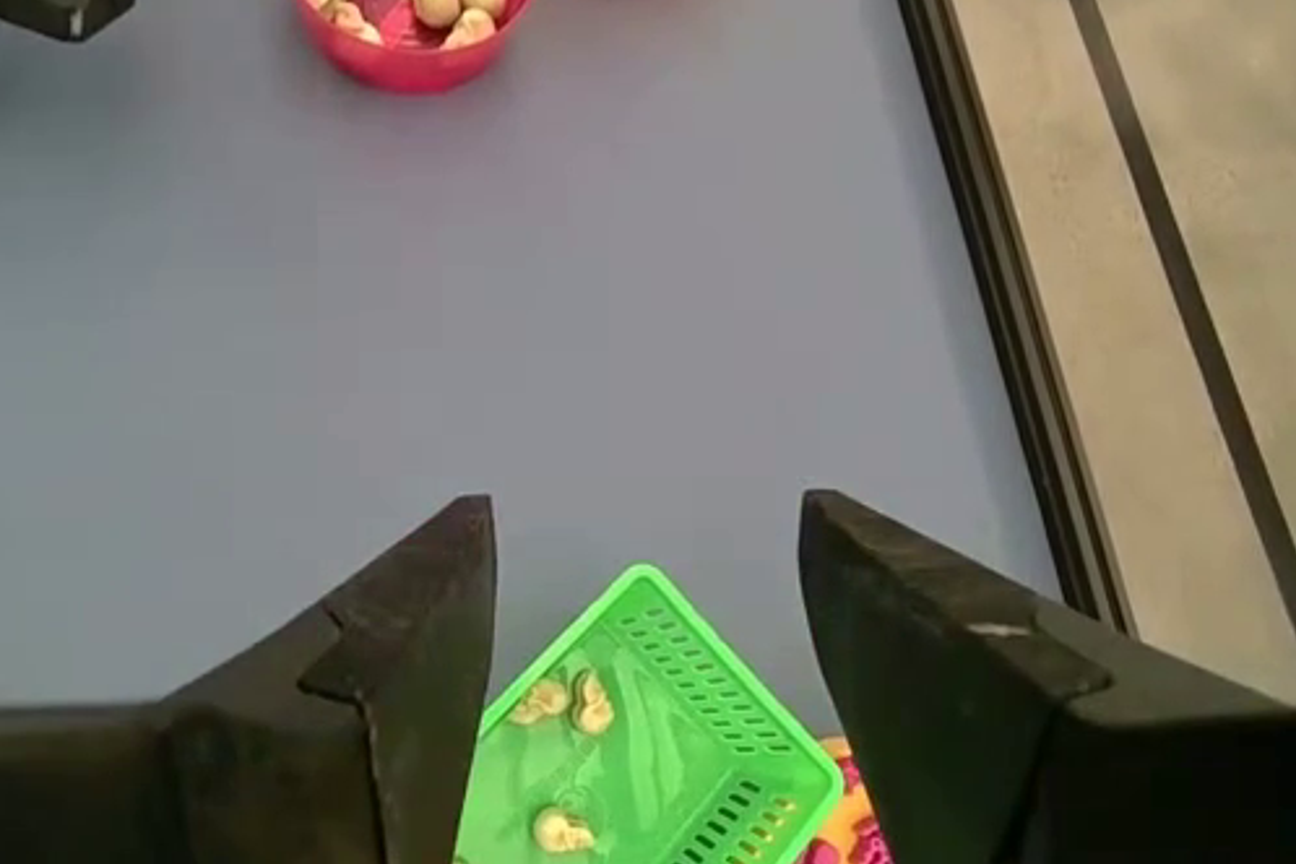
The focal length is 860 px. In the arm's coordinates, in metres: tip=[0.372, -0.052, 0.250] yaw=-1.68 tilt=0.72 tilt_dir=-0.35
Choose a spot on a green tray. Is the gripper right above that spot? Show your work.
Green tray: pixel (703, 789)
Where the gripper would land: (460, 650)
Offset right in the picture ≈ 0.101 m
Offset up in the picture ≈ -0.053 m
Picture right, in the arm's axes = (cos(yaw), sin(yaw)) = (cos(-1.68), sin(-1.68)) = (-0.109, -0.994)
Picture up, in the arm's axes = (-sin(yaw), cos(yaw)) = (0.994, -0.109)
Move = offset right × picture right + offset up × picture up = 0.101 × (-0.109, -0.994) + (-0.053) × (0.994, -0.109) = (-0.064, -0.095) m
Target = tip + move = (0.372, -0.052) + (-0.064, -0.095) = (0.308, -0.147) m
Distance to move = √((-0.064)² + (-0.095)²) = 0.115 m
Lined up (within 0.02 m)? 0.115 ≥ 0.02, so no
